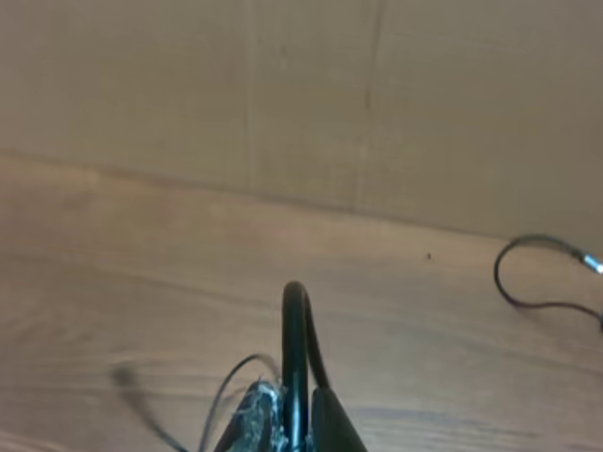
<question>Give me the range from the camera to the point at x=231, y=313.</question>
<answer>Roughly 0.639 m.</answer>
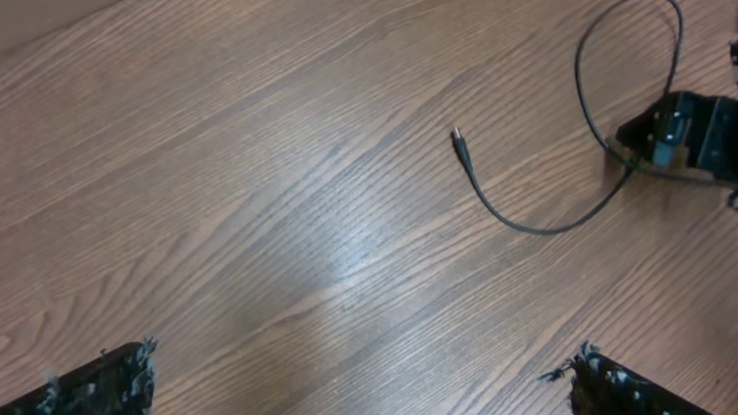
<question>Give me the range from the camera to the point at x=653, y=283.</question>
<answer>Roughly 0.476 m.</answer>
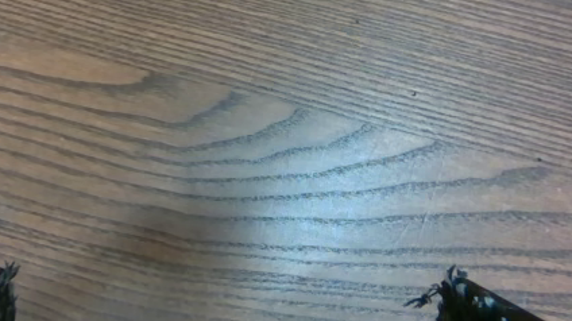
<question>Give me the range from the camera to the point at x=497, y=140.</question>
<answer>Roughly 0.210 m.</answer>
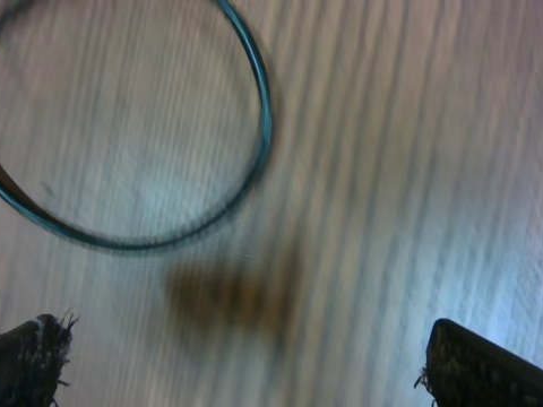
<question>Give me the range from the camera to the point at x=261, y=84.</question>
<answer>Roughly 0.156 m.</answer>
